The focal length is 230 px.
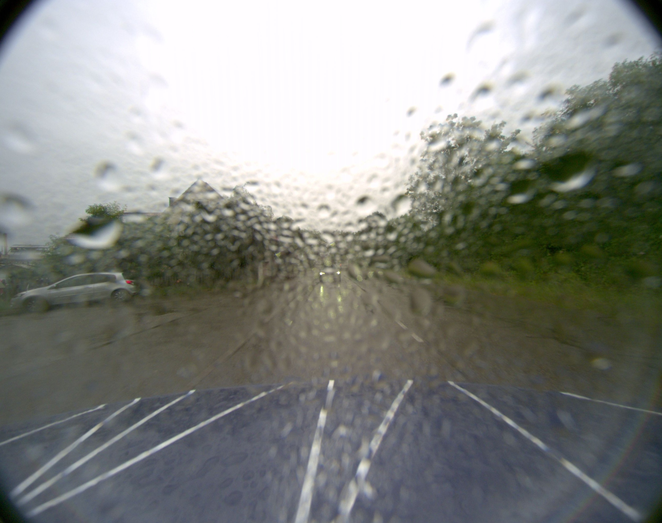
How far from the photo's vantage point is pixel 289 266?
24.0 metres

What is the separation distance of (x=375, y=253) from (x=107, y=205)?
30.1 m

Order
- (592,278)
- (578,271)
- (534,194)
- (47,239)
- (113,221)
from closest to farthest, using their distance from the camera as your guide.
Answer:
(592,278)
(578,271)
(534,194)
(47,239)
(113,221)

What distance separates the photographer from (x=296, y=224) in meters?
74.4

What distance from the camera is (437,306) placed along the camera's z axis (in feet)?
26.5

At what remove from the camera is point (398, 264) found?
28717 millimetres

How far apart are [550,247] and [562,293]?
401cm

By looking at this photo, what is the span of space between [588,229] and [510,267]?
3761 millimetres

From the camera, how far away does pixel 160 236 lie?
588 inches

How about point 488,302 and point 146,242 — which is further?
point 146,242

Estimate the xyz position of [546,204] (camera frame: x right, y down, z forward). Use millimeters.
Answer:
(9343, -2601, 10130)

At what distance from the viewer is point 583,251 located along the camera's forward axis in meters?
8.46

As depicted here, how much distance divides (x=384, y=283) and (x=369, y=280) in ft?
8.12

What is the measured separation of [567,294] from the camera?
281 inches

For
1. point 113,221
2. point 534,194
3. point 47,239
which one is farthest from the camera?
point 113,221

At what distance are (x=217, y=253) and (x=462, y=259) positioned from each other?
15980 millimetres

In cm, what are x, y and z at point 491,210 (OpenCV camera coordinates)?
(845, -286, 1234)

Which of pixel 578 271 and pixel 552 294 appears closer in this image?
pixel 552 294

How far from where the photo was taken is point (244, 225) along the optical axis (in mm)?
15198

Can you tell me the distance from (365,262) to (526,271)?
94.1 feet

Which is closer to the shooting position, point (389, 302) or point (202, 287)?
point (389, 302)

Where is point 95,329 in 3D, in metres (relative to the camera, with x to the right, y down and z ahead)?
(-6.64, 1.82, 6.51)

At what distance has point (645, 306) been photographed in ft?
17.6
